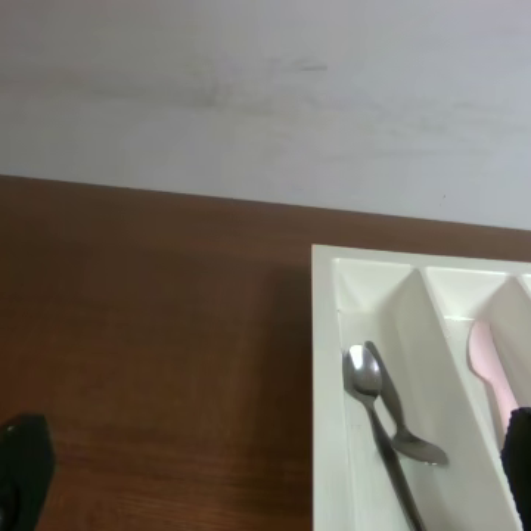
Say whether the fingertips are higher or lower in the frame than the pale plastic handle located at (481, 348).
Lower.
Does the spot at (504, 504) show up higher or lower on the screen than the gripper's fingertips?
Lower.
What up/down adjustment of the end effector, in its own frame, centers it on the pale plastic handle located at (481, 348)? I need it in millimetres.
155 millimetres down.
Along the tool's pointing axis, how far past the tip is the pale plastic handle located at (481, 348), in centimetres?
24.4 centimetres.
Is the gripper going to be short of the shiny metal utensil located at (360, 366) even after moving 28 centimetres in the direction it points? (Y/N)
N.
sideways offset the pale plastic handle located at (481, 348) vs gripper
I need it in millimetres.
159 millimetres right.
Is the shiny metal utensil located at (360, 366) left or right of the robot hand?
Right.
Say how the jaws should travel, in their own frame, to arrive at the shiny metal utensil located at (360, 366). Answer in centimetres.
5.7 centimetres right / 14.7 centimetres down / 21.2 centimetres forward.
